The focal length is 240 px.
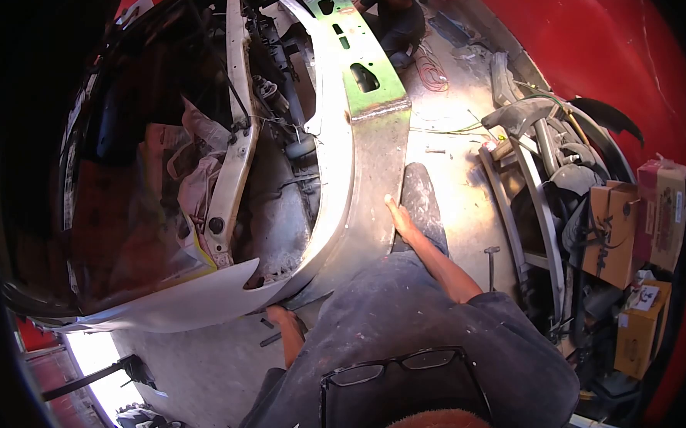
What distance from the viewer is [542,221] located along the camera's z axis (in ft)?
2.79

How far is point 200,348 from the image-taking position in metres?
1.53

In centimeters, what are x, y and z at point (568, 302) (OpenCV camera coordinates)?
(113.3, 45.1, 72.0)

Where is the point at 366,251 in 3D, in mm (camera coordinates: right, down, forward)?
(65, 106, 667)

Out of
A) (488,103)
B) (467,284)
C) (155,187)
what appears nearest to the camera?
(467,284)

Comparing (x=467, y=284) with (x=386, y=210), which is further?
(x=386, y=210)

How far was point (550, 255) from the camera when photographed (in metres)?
0.83

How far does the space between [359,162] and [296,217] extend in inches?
9.86

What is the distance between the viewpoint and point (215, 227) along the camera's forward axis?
1.509 ft

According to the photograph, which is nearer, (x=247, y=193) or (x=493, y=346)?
(x=493, y=346)

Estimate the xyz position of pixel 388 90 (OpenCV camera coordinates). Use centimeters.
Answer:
(14.1, -40.3, 68.6)

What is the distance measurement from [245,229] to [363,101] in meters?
0.55

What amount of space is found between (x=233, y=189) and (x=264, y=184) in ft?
0.61

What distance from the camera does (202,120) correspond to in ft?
1.84

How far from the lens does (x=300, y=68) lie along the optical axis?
4.766 feet

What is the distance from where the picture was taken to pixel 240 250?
655 millimetres

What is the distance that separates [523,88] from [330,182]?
6.366 feet

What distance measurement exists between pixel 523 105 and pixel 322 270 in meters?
1.07

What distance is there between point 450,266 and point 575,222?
0.87m

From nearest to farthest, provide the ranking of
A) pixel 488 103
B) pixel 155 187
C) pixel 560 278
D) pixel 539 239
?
pixel 155 187 → pixel 560 278 → pixel 539 239 → pixel 488 103

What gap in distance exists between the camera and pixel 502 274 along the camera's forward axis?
1378 mm

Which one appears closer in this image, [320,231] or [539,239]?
[320,231]

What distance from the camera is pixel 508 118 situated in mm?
774
